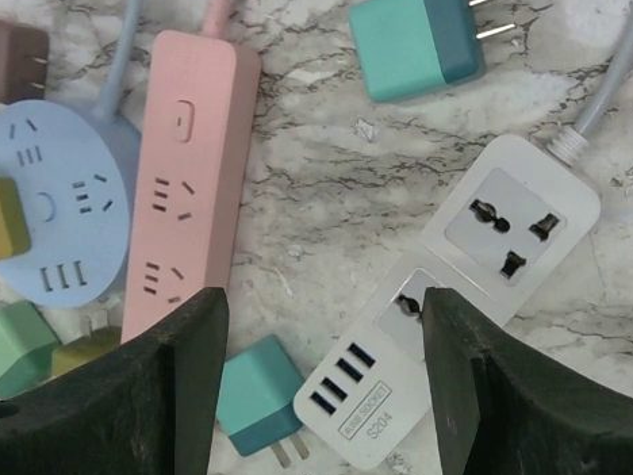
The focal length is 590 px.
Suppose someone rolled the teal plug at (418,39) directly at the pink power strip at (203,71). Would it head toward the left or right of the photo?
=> left
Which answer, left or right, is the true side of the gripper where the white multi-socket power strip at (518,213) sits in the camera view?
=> right
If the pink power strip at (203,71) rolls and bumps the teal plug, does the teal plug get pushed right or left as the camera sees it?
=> right
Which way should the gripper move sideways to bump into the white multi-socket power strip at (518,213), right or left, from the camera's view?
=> right
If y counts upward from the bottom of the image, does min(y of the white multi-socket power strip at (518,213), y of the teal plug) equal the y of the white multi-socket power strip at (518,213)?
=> yes
